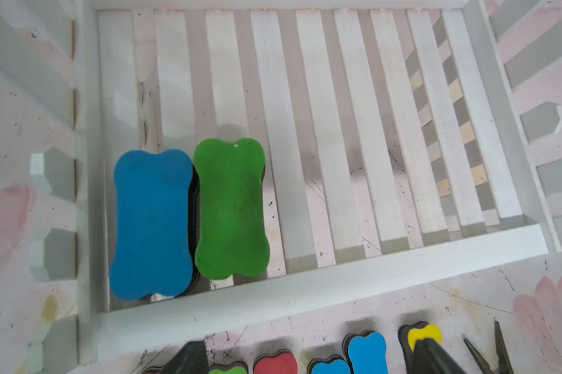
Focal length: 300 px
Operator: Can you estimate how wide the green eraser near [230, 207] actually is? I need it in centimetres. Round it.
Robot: 3
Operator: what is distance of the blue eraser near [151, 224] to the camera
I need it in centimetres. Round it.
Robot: 15
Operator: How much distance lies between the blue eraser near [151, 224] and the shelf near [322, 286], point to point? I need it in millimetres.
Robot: 95
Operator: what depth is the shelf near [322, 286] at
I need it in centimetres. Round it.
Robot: 17
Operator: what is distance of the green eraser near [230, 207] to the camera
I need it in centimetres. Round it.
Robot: 16
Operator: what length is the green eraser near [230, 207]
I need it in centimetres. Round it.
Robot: 7
